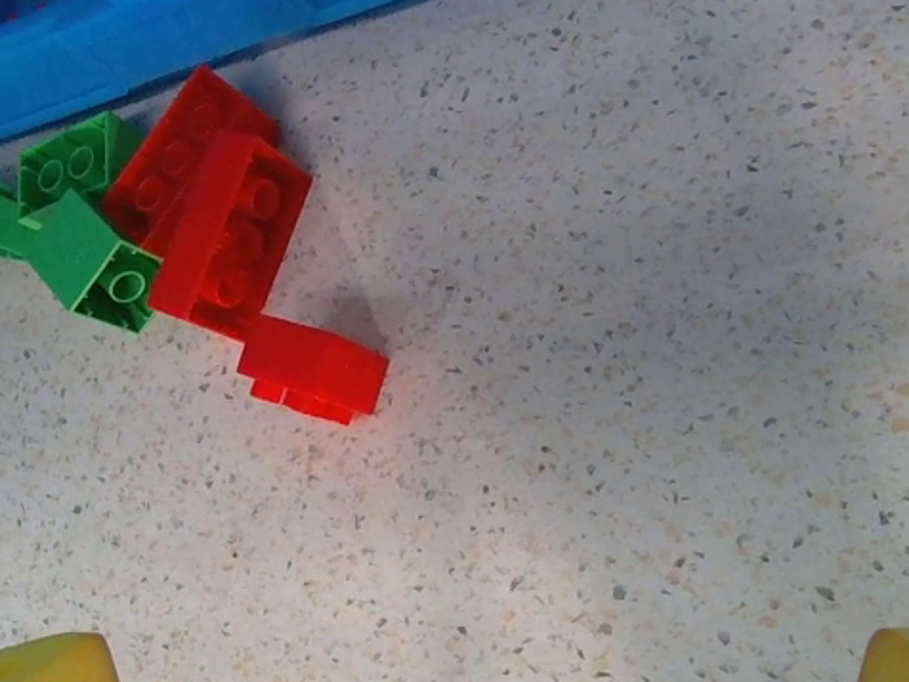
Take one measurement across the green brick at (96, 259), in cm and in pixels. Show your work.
Actual size ≈ 3.1 cm
Edges: (61, 302), (117, 235)
Apparent size = √((117 − 61)² + (302 − 235)²) = 87 px
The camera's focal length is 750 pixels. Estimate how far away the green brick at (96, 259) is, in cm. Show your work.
Distance from the camera = focal length × actual size ÷ apparent size = 750 × 3.1 ÷ 87 = 26.7 cm
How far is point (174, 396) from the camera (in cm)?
27.0
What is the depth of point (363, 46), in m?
0.268
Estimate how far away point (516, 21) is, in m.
0.245
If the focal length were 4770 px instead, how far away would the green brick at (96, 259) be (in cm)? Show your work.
Distance from the camera = focal length × actual size ÷ apparent size = 4770 × 3.1 ÷ 87 = 170.0 cm
